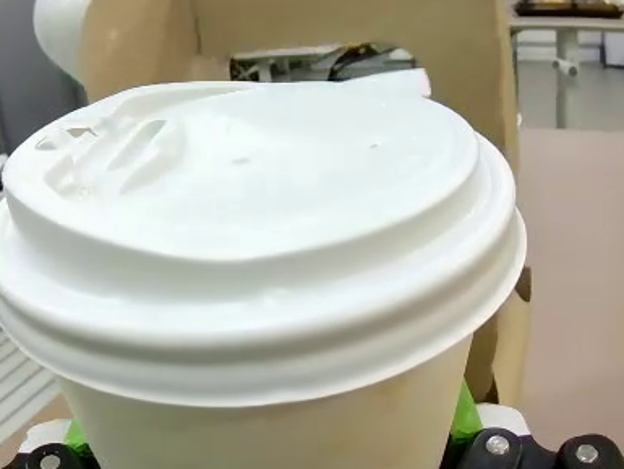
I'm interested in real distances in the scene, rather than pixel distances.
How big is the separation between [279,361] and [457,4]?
0.334 feet

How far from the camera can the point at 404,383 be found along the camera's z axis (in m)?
0.07

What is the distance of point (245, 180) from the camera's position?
0.259 ft

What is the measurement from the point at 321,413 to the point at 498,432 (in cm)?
4.8

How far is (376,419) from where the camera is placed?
7.6 centimetres

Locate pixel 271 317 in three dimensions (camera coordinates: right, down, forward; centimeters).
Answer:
(-0.4, 0.9, 6.2)

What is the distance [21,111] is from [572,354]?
3.82 m

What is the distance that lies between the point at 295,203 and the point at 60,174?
36 mm

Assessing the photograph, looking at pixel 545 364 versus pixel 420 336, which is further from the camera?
pixel 545 364

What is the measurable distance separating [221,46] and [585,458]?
13.5cm

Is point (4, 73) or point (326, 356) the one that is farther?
point (4, 73)

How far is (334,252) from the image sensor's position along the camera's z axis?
0.07 m

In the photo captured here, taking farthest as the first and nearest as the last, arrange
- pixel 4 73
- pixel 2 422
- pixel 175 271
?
pixel 4 73, pixel 2 422, pixel 175 271

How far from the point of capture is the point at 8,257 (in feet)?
0.24

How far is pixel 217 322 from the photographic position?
0.06 metres

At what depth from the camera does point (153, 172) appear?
81 mm

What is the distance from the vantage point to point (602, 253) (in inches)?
16.37

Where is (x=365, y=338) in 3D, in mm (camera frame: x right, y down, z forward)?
(6, 11, 65)

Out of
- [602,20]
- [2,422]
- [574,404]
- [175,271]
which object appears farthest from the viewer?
[602,20]

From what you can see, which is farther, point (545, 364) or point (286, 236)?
point (545, 364)

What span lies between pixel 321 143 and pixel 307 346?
0.04m

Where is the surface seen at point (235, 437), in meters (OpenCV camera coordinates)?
(-0.009, 0.025, 0.071)

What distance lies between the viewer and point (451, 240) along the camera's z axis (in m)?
0.07
